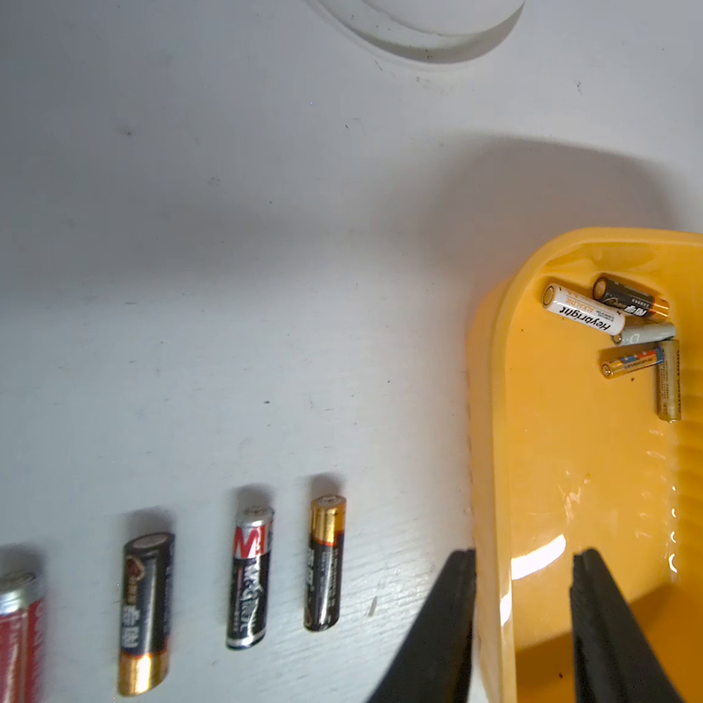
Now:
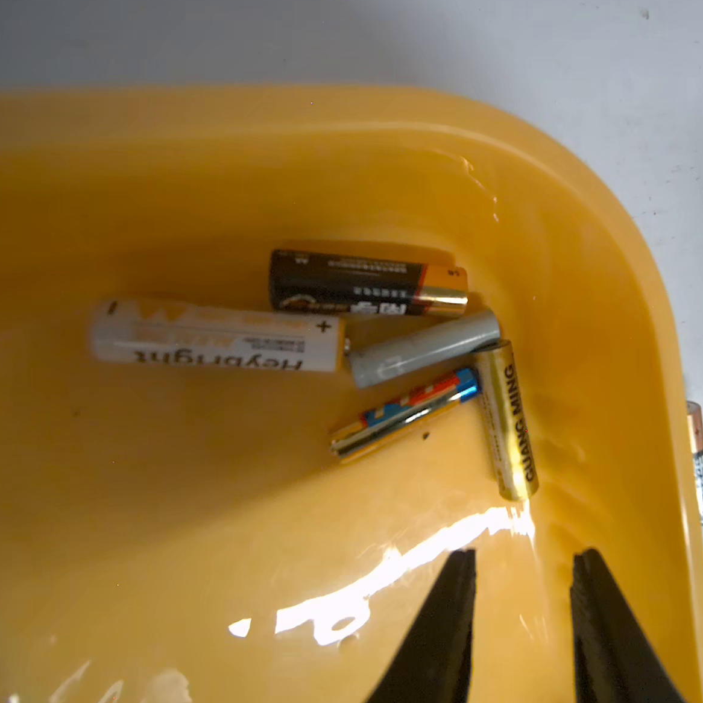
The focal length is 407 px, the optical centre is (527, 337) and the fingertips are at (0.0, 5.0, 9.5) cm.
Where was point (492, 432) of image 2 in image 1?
[665, 382]
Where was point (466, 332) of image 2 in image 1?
[663, 330]
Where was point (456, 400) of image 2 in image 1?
[654, 361]
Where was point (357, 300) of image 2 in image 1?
[630, 304]
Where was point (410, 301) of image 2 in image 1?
[648, 310]
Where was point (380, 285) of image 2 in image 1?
[641, 300]
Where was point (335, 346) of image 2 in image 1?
[622, 322]
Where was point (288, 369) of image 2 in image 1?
[601, 328]
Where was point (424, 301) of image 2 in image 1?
[652, 311]
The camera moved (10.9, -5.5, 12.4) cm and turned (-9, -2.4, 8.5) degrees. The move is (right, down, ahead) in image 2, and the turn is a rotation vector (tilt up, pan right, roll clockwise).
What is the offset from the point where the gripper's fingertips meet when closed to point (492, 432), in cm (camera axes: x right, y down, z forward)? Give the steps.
Same point in image 1: (665, 382)
Lens distortion: small
Corrected for the turn = (665, 382) rotated by (9, 2.4, -8.5) degrees = (685, 296)
Disparity in x = 685 - 492 = 193 px
Pixels from centre = 685 - 527 = 158 px
Depth = (focal length * move right - pixels from centre * move ahead) / disparity = (407 * 10.9 - 158 * 12.4) / 193 = (4436.3 - 1959.2) / 193 = 2477.1 / 193 = 12.8 cm
Right of the camera ~ -1.1 cm
Down from the camera ~ 2.8 cm
From the fingertips = (right, down, depth) - fingertips = (-1.1, 2.8, 12.8) - (0.0, 5.0, 9.5) = (-1.1, -2.2, 3.3) cm
Between the fingers? no
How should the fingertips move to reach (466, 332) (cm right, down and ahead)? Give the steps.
Same point in image 1: (663, 330)
Lens distortion: small
Corrected for the turn = (663, 330) rotated by (9, 2.4, -8.5) degrees = (678, 243)
Disparity in x = 678 - 466 = 212 px
Pixels from centre = 678 - 527 = 151 px
Depth = (focal length * move right - pixels from centre * move ahead) / disparity = (407 * 10.9 - 151 * 12.4) / 212 = (4436.3 - 1872.4) / 212 = 2563.9 / 212 = 12.1 cm
Right of the camera = (x - centre x) * depth / focal length = (466 - 527) * 12.1 / 407 = -1.8 cm
Down from the camera = (y - centre y) * depth / focal length = (332 - 337) * 12.1 / 407 = -0.1 cm
From the fingertips = (right, down, depth) - fingertips = (-1.8, -0.1, 12.1) - (0.0, 5.0, 9.5) = (-1.8, -5.1, 2.6) cm
Between the fingers? no
